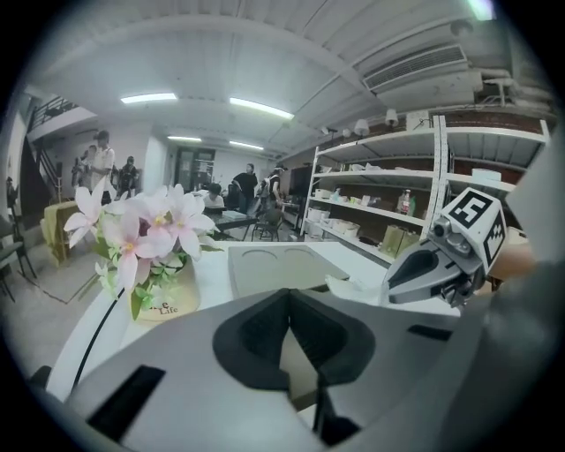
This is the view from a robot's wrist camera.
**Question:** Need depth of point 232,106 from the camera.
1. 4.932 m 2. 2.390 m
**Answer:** 2

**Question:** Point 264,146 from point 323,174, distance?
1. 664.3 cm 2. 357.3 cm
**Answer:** 2

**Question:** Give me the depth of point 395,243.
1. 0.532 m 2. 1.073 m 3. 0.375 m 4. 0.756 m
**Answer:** 2

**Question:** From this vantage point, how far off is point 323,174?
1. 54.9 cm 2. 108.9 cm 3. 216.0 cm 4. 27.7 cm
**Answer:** 3

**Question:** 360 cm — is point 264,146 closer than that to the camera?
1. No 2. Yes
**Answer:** 1

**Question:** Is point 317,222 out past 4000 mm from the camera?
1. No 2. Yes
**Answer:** 1

